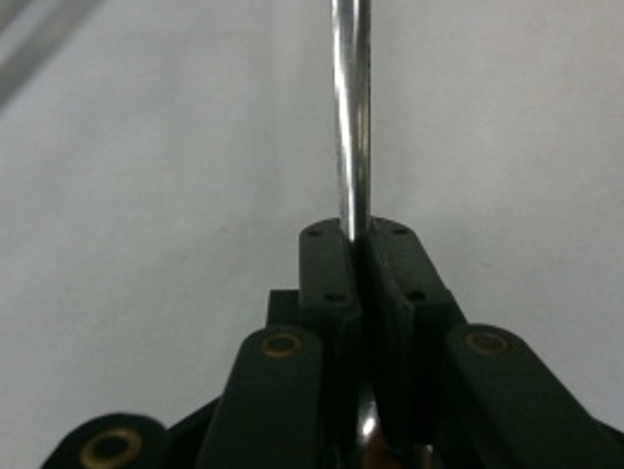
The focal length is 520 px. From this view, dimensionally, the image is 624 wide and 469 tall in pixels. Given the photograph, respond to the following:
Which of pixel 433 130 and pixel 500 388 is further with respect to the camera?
pixel 433 130

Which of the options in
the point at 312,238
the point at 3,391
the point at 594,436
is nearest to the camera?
the point at 594,436

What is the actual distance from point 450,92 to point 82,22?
9.1cm

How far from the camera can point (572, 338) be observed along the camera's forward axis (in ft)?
0.407

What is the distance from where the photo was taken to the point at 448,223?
12.4 centimetres

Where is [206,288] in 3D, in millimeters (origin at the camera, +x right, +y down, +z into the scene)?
(-25, 13, 124)

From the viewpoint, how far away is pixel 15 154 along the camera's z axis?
12.4 cm

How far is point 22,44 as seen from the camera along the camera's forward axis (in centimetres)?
12.4

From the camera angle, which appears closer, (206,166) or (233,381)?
(233,381)

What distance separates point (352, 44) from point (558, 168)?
2.43 inches

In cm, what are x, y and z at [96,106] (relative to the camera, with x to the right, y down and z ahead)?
(-5.2, -3.1, 12.4)

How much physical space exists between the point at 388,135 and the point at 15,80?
91 mm

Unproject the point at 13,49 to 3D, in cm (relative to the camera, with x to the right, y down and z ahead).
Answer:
(-7.2, -4.5, 12.4)

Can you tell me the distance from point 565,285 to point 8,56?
5.72 inches

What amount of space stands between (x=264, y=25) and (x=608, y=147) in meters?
0.088

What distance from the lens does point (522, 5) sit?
125 mm

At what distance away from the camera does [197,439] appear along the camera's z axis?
64mm

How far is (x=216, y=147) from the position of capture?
0.124 metres

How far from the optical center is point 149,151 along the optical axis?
0.407ft

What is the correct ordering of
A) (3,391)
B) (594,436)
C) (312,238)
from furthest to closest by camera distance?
(3,391), (312,238), (594,436)

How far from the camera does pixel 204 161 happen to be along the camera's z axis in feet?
0.407

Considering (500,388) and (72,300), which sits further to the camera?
(72,300)
